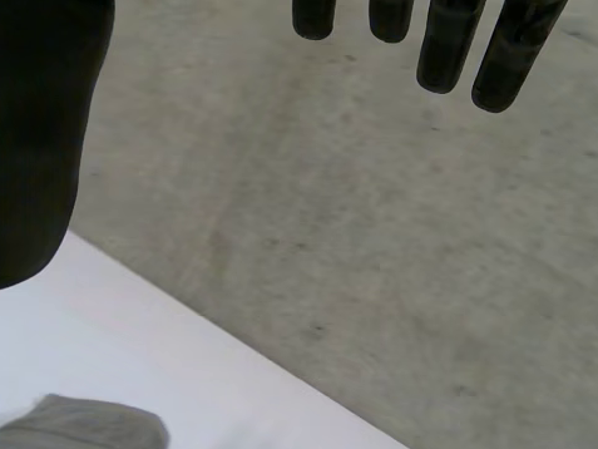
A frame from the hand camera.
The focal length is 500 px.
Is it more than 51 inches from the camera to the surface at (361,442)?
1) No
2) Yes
1)
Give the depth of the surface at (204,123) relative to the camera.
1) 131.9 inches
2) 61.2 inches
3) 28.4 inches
3)
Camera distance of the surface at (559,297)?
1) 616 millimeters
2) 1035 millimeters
1)
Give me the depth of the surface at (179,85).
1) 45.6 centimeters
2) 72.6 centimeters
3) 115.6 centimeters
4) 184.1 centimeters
2)
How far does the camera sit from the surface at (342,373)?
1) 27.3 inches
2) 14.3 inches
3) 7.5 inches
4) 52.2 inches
1)
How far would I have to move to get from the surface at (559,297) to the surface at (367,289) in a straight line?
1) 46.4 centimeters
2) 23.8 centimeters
2)
